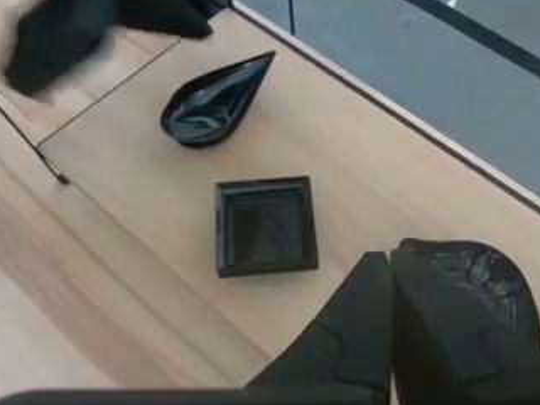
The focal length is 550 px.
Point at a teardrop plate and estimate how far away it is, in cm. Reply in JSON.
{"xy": [216, 100], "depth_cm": 40.2}
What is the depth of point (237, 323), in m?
0.343
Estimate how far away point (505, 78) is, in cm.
161.2
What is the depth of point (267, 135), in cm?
41.3
